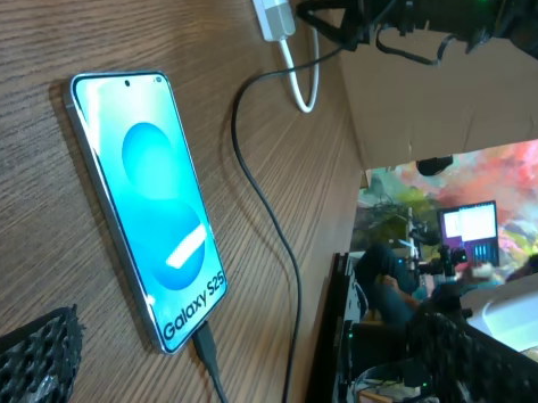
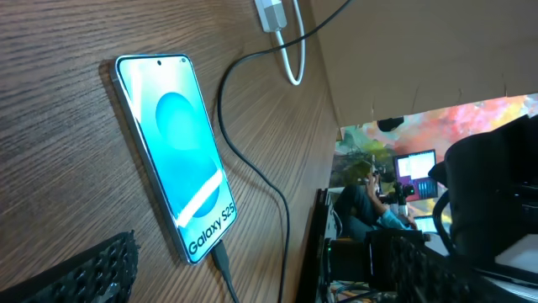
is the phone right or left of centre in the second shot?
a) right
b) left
b

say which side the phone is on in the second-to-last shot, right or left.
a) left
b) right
a

